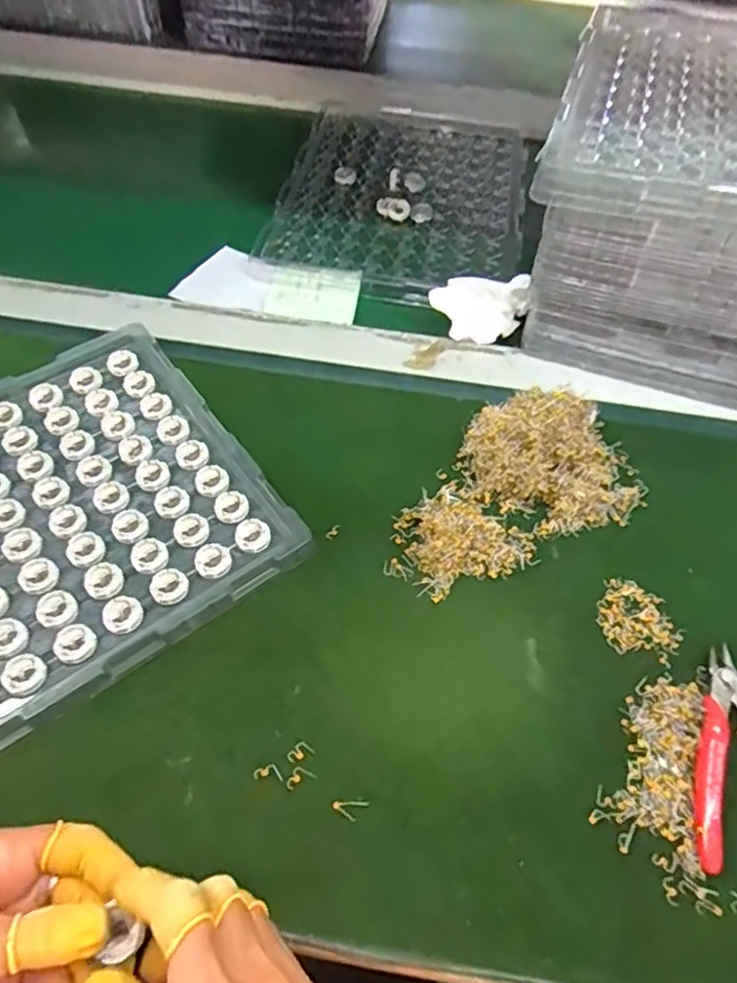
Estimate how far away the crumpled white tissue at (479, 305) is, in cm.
56.0
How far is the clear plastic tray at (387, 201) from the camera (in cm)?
70.0
